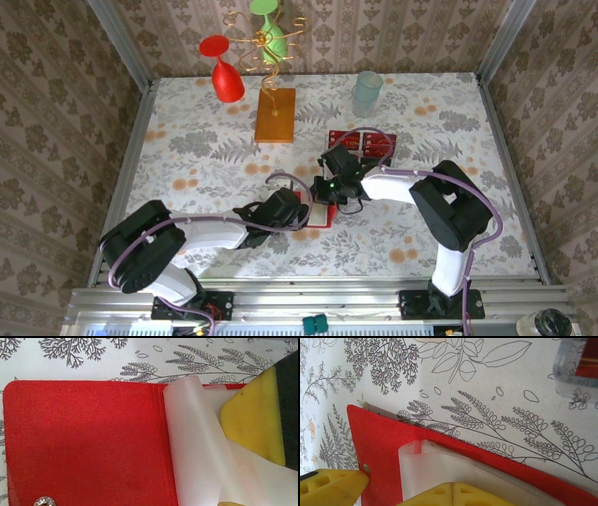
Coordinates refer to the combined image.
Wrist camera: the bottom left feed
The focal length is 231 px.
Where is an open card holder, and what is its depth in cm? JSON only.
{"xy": [93, 467], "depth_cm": 10.3}
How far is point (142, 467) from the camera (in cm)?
10.8
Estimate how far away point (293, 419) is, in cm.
7.5
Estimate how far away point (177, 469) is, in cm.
10.9
